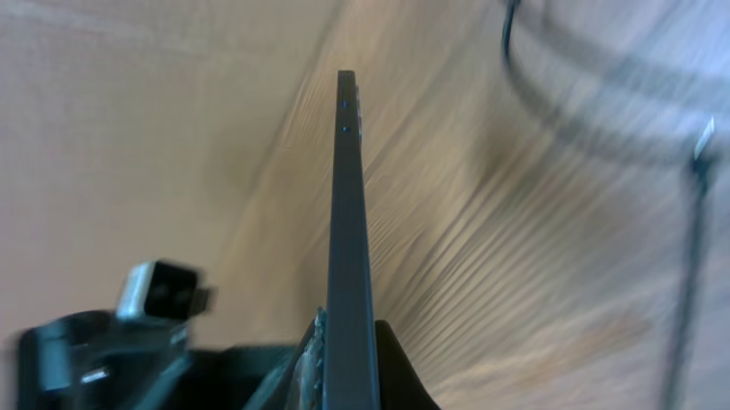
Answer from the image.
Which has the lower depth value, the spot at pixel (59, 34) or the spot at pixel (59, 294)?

the spot at pixel (59, 34)

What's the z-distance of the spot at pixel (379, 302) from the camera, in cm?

about 40 cm

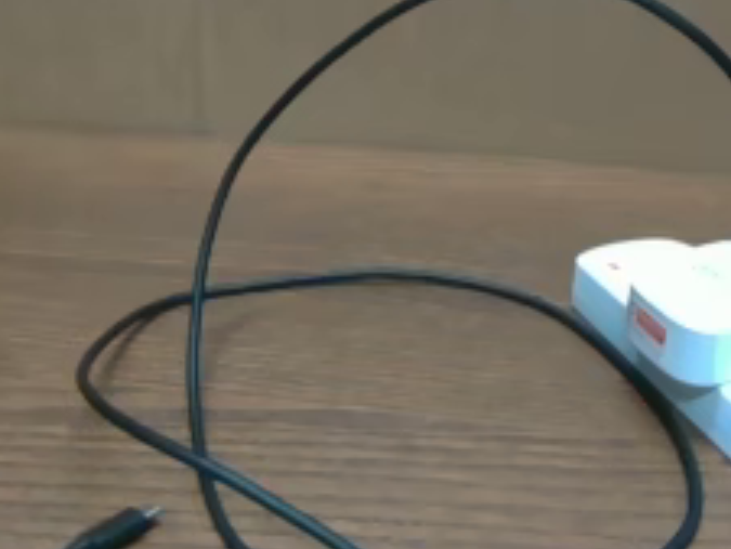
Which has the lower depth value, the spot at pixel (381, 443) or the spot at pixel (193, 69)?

the spot at pixel (381, 443)

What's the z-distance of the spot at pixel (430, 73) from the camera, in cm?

about 60 cm

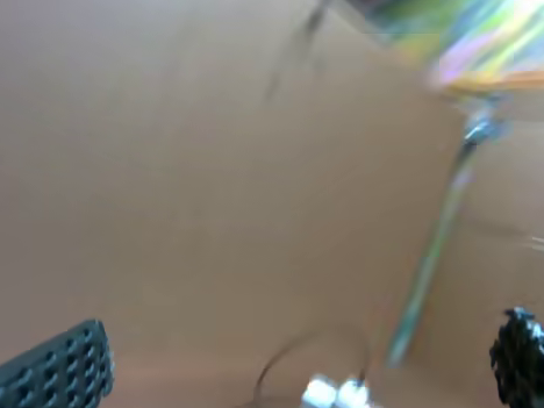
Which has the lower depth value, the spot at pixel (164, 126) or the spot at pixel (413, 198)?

the spot at pixel (164, 126)

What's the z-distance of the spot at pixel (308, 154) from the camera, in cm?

about 79 cm

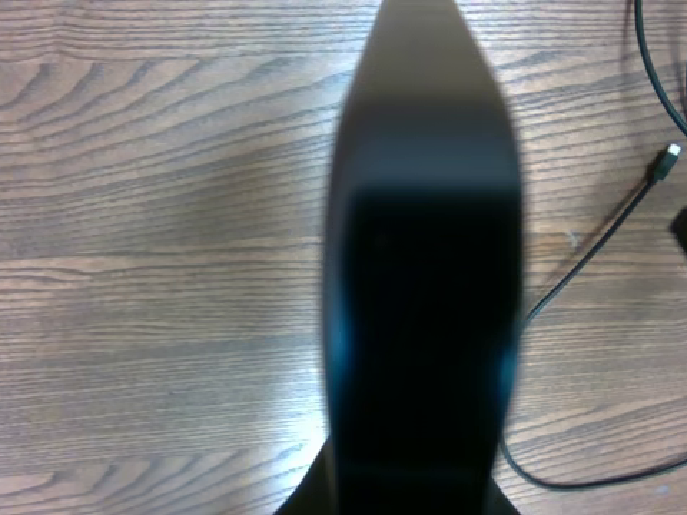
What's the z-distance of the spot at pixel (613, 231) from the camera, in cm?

about 34 cm

